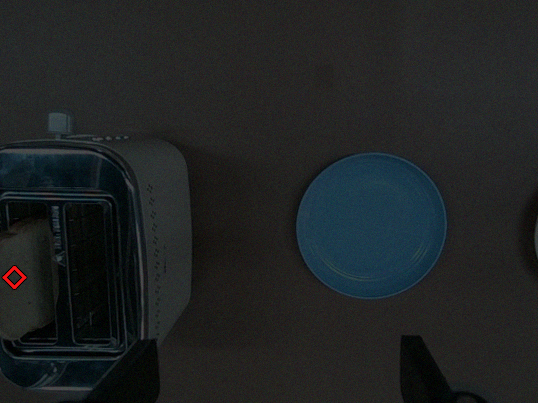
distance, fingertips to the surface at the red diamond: 31.7 centimetres
